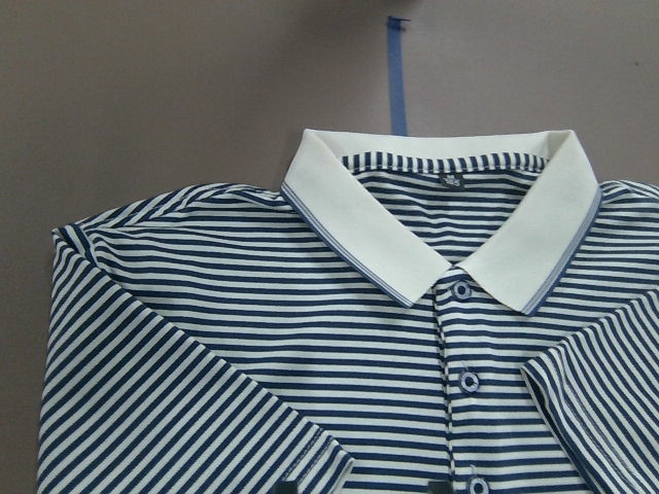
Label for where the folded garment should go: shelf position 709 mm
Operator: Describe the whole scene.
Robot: A striped navy and white polo shirt is laid out on a plain grey-brown surface. Its white collar has blue trim along the edges, and its sleeves are folded toward the front. A strip of blue tape is stuck to the surface above the collar.
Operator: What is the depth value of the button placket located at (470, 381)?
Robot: 10.1 inches
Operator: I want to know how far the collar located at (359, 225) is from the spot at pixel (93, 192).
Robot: 6.1 inches
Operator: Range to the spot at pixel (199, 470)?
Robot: 8.8 inches
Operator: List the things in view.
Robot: Polo shirt, blue tape strip, plain surface
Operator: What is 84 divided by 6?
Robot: 84 divided by 6 is 14.
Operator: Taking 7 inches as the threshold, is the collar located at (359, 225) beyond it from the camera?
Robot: Yes
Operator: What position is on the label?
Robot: 709 mm
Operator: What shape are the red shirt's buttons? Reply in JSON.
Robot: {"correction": "The shirt is not red; it has navy and white stripes.", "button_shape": "round"}
